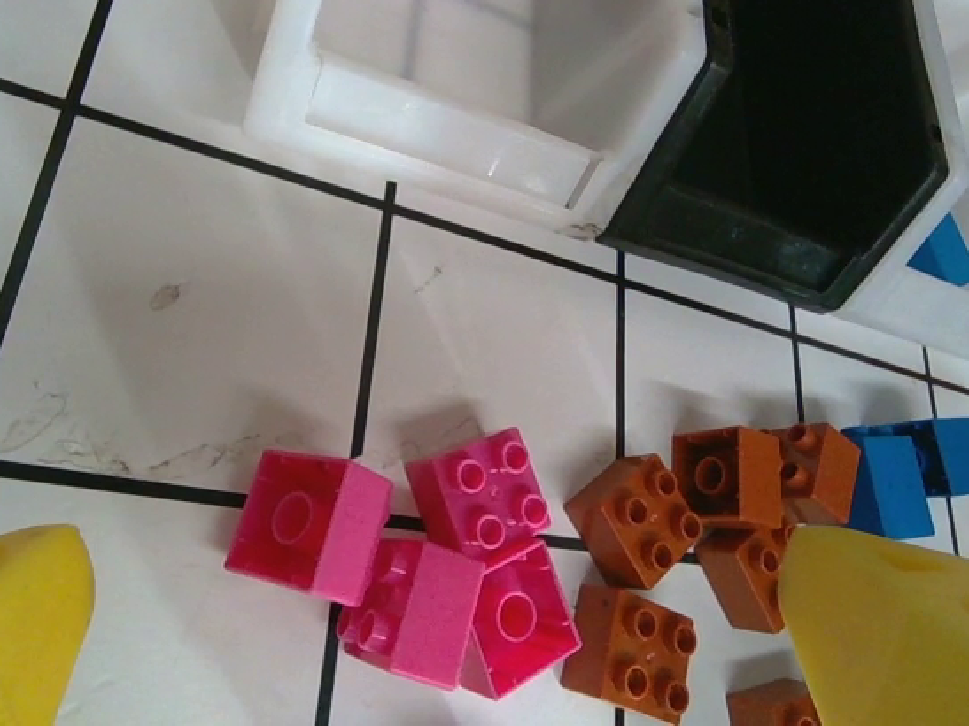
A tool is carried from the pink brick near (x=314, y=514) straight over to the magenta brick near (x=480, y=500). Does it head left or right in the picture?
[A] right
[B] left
[A] right
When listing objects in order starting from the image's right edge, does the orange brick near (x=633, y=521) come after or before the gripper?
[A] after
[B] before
[B] before
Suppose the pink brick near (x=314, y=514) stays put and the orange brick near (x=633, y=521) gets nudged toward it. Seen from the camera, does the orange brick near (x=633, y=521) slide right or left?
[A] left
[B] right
[A] left
